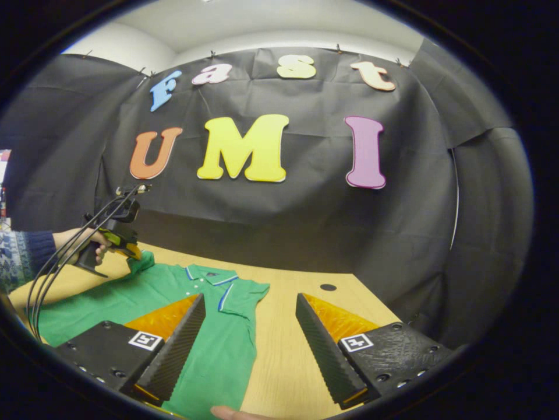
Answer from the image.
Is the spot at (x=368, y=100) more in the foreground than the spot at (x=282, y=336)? Nope.
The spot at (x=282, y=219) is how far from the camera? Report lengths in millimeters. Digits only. 633
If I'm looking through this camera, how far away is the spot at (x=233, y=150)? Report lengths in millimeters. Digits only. 660
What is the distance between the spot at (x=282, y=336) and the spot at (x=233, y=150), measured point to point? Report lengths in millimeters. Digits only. 680
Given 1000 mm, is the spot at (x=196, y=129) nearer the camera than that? Yep.
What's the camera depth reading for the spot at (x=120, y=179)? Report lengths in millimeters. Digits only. 695
